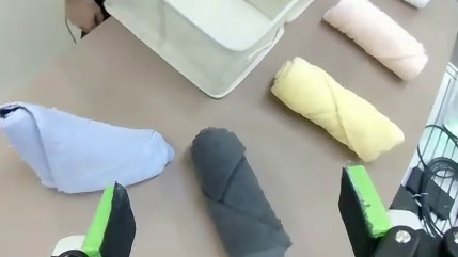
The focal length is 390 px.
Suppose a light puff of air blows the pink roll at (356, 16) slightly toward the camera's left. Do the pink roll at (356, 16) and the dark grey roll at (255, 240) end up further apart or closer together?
Closer together
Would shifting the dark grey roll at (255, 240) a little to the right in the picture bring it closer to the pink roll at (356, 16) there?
Yes
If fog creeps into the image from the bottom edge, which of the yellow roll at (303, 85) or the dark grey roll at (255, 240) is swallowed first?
The dark grey roll
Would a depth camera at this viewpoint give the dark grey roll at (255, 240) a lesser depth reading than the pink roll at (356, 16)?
Yes
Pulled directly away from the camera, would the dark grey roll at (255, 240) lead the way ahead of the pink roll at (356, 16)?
No
